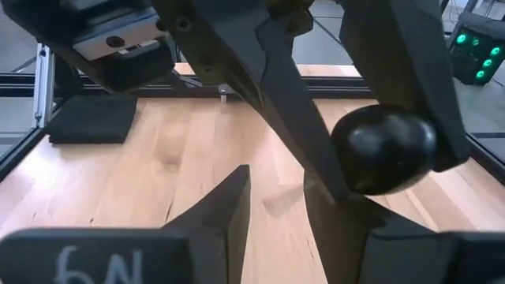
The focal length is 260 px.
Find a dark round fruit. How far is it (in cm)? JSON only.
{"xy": [383, 137], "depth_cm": 7.8}
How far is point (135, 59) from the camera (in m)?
0.124
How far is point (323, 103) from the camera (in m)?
0.541
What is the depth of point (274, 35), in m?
0.079
